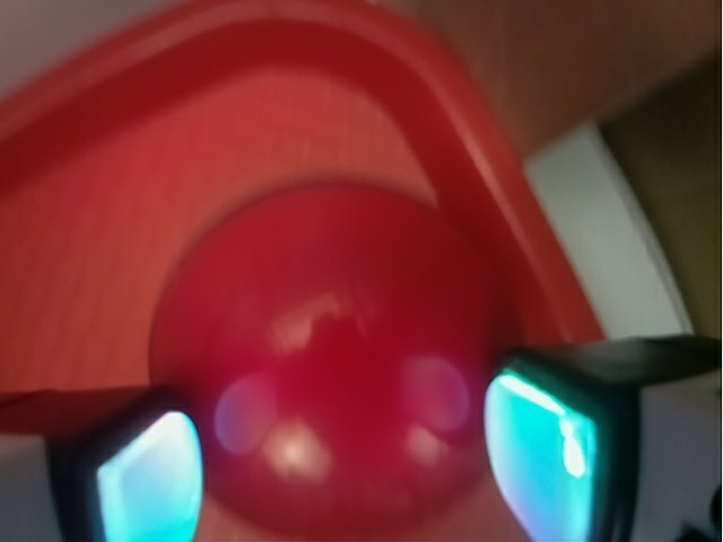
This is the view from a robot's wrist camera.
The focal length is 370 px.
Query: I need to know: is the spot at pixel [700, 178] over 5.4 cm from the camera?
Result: Yes
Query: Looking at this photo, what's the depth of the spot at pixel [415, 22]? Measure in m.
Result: ~0.091 m
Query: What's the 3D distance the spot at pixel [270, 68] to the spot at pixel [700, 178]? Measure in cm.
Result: ~11.8 cm
